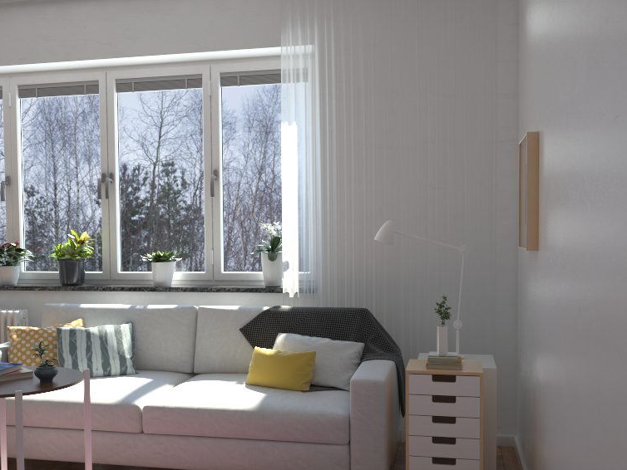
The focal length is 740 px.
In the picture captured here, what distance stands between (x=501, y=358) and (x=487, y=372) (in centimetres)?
75

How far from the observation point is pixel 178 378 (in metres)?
4.25

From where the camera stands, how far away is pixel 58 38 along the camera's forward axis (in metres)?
4.94

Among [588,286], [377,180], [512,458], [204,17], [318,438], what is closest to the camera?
[588,286]

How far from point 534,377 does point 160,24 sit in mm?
3168

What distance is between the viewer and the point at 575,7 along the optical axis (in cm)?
230

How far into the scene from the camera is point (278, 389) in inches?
150

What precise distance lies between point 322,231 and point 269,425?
1.44m

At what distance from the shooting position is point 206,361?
433cm

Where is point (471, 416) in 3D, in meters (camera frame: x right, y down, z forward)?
(0.72, 0.83, 3.36)

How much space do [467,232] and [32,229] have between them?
3.08m

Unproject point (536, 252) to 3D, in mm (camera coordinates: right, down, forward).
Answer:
(1002, 78, 3359)

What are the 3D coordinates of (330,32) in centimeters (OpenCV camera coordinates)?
(10, -122, 450)

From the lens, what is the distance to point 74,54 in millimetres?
4920

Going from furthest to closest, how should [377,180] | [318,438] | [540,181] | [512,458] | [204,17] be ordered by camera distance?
[204,17], [377,180], [512,458], [318,438], [540,181]

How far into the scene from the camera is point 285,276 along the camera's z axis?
459cm

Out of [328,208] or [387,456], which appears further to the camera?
[328,208]

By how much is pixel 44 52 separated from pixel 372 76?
224 centimetres

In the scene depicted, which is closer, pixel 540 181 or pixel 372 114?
pixel 540 181

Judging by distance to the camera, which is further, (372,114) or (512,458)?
(372,114)

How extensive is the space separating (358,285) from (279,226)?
744 mm

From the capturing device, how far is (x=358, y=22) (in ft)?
14.7

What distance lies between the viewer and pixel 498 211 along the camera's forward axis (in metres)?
4.41
